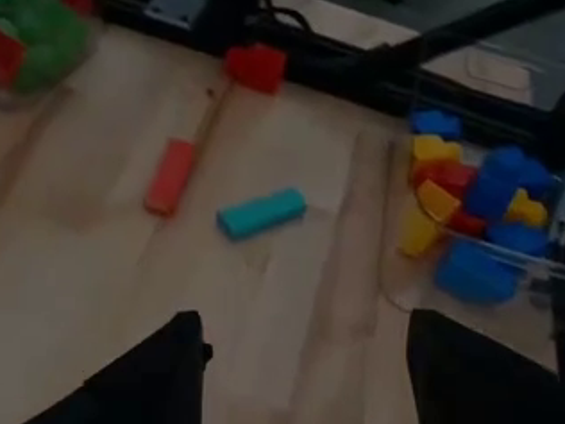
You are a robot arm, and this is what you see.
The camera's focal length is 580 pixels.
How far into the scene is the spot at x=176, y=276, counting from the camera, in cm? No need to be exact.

43 centimeters.

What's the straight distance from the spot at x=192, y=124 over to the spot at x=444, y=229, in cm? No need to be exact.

25 centimeters.

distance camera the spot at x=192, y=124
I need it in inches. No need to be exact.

21 inches.

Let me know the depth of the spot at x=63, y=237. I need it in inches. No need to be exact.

17 inches.

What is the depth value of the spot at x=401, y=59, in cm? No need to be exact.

58 centimeters.

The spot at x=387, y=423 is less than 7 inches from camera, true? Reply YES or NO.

NO.

